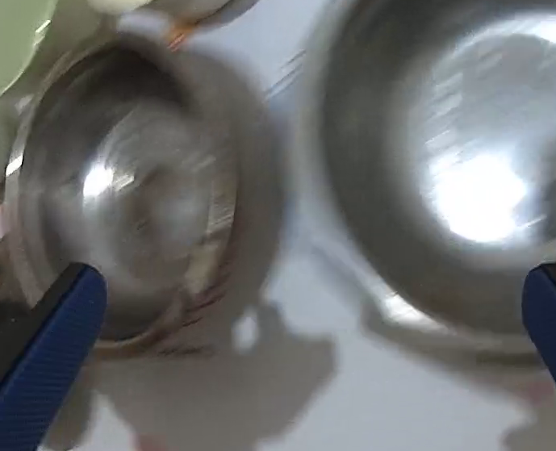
Measured from the camera, the farther of the spot at x=255, y=344 and the spot at x=135, y=244 is the spot at x=135, y=244.
The camera depth at the spot at x=45, y=336 is 9 centimeters.
In this image, the depth of the spot at x=195, y=365 is roughly 29 centimeters.
